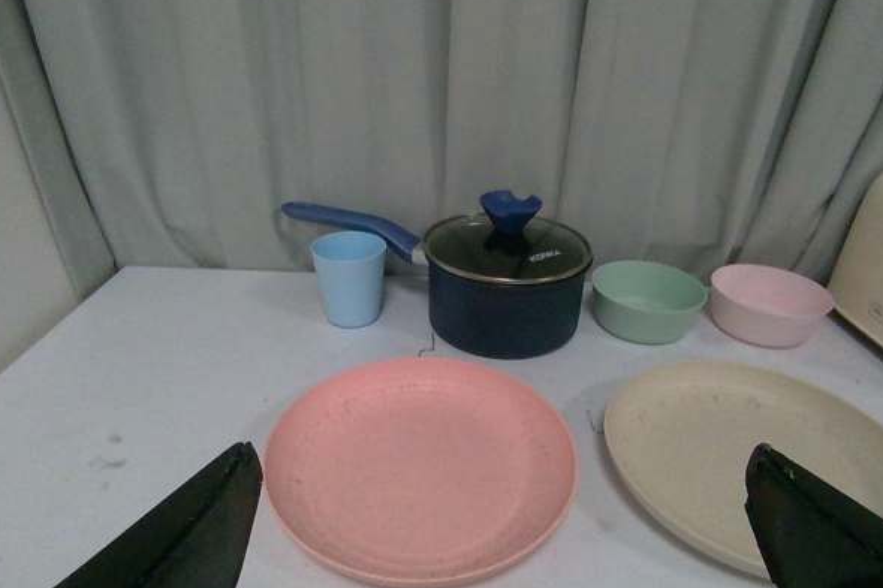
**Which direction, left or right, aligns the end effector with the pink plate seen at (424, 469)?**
left

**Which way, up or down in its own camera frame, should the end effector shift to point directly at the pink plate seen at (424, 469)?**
down

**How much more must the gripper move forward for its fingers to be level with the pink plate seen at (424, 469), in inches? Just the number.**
10.2

